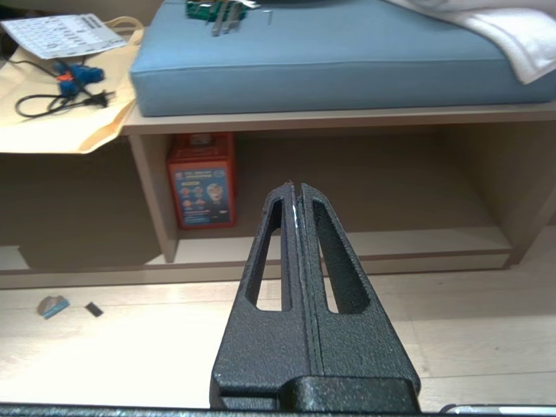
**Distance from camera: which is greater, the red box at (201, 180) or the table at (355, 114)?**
red box

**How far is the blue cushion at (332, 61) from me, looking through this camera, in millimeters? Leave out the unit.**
602

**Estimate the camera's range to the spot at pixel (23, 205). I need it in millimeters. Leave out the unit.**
971

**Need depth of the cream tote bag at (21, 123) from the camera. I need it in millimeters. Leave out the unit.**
598

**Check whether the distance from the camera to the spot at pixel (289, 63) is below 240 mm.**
no

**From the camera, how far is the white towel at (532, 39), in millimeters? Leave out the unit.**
617

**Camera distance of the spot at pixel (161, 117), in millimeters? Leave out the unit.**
629

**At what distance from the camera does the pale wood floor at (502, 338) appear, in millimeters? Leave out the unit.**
812

